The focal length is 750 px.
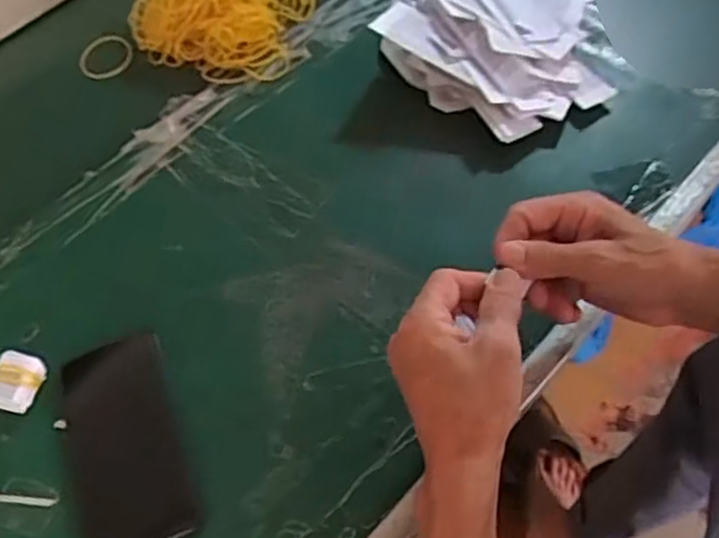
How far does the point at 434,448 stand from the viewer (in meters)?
0.40

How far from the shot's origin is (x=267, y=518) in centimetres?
49.5

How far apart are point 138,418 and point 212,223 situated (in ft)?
0.56

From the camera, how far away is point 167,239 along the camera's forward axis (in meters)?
0.62

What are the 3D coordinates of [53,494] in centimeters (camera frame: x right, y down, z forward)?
(-21.0, 15.4, 52.0)

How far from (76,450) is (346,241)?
0.25 m

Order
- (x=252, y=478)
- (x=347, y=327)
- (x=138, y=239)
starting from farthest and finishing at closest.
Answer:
(x=138, y=239), (x=347, y=327), (x=252, y=478)

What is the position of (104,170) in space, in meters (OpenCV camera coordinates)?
(-0.228, -0.088, 0.676)

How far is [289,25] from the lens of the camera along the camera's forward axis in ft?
2.52

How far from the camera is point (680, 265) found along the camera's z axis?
1.476 ft

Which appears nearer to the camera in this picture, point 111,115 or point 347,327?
point 347,327

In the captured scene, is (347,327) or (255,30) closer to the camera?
(347,327)

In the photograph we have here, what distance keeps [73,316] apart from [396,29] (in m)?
0.37

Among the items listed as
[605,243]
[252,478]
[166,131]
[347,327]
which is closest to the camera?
[605,243]

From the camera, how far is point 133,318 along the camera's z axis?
58.7 cm

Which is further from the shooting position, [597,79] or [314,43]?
[314,43]

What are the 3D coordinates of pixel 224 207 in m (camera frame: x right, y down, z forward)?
(-0.115, -0.053, 0.642)

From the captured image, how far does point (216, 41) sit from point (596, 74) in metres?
0.36

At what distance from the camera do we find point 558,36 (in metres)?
0.68

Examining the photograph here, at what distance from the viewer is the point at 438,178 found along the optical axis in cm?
63.8

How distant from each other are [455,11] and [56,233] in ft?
1.34

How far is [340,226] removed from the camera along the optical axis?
0.61 meters

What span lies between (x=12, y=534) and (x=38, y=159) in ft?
1.36
